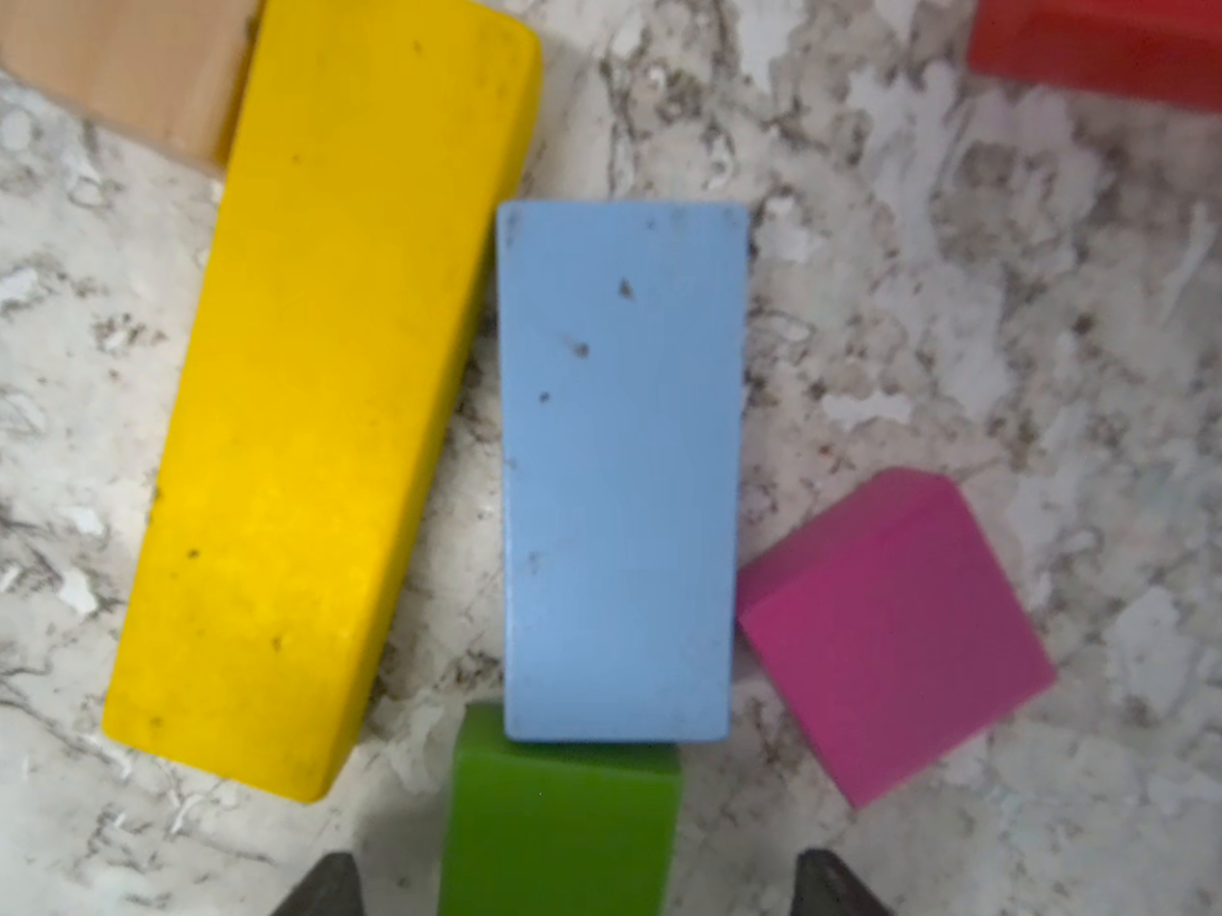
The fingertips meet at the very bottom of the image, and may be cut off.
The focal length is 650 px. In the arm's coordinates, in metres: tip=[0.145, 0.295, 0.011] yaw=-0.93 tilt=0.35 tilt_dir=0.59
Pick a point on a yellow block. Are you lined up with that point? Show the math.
Yellow block: at (392, 82)
Going straight down, the gripper lands at: (563, 896)
Gap right in the picture ≈ -0.020 m
Gap up in the picture ≈ 0.099 m
Picture right, in the arm's axes = (cos(yaw), sin(yaw)) = (cos(-0.93), sin(-0.93)) = (0.598, -0.802)
Picture up, in the arm's axes = (-sin(yaw), cos(yaw)) = (0.802, 0.598)
Move = gap right × picture right + gap up × picture up = -0.020 × (0.598, -0.802) + 0.099 × (0.802, 0.598) = (0.067, 0.075) m
New position = tip + move = (0.145, 0.295) + (0.067, 0.075) = (0.212, 0.370) m
Distance to move = √(0.067² + 0.075²) = 0.101 m
Lined up (within 0.02 m)? 0.101 ≥ 0.02, so no
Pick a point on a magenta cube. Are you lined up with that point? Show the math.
Magenta cube: at (880, 616)
Going straight down, the gripper lands at: (563, 896)
Gap right in the picture ≈ 0.037 m
Gap up in the picture ≈ 0.042 m
Picture right, in the arm's axes = (cos(yaw), sin(yaw)) = (cos(-0.93), sin(-0.93)) = (0.598, -0.802)
Picture up, in the arm's axes = (-sin(yaw), cos(yaw)) = (0.802, 0.598)
Move = gap right × picture right + gap up × picture up = 0.037 × (0.598, -0.802) + 0.042 × (0.802, 0.598) = (0.056, -0.005) m
New position = tip + move = (0.145, 0.295) + (0.056, -0.005) = (0.201, 0.290) m
Distance to move = √(0.056² + (-0.005)²) = 0.056 m
Lined up (within 0.02 m)? 0.056 ≥ 0.02, so no
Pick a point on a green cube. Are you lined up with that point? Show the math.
Green cube: at (565, 813)
Going straight down, the gripper lands at: (563, 896)
Gap right in the picture ≈ 0.000 m
Gap up in the picture ≈ 0.018 m
Picture right, in the arm's axes = (cos(yaw), sin(yaw)) = (cos(-0.93), sin(-0.93)) = (0.598, -0.802)
Picture up, in the arm's axes = (-sin(yaw), cos(yaw)) = (0.802, 0.598)
Move = gap right × picture right + gap up × picture up = 0.000 × (0.598, -0.802) + 0.018 × (0.802, 0.598) = (0.014, 0.011) m
New position = tip + move = (0.145, 0.295) + (0.014, 0.011) = (0.159, 0.306) m
Distance to move = √(0.014² + 0.011²) = 0.018 m
Lined up (within 0.02 m)? 0.018 < 0.02, so yes
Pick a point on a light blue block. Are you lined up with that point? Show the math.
Light blue block: at (623, 282)
Going straight down, the gripper lands at: (563, 896)
Gap right in the picture ≈ 0.006 m
Gap up in the picture ≈ 0.078 m
Picture right, in the arm's axes = (cos(yaw), sin(yaw)) = (cos(-0.93), sin(-0.93)) = (0.598, -0.802)
Picture up, in the arm's axes = (-sin(yaw), cos(yaw)) = (0.802, 0.598)
Move = gap right × picture right + gap up × picture up = 0.006 × (0.598, -0.802) + 0.078 × (0.802, 0.598) = (0.066, 0.042) m
New position = tip + move = (0.145, 0.295) + (0.066, 0.042) = (0.211, 0.337) m
Distance to move = √(0.066² + 0.042²) = 0.078 m
Lined up (within 0.02 m)? 0.078 ≥ 0.02, so no
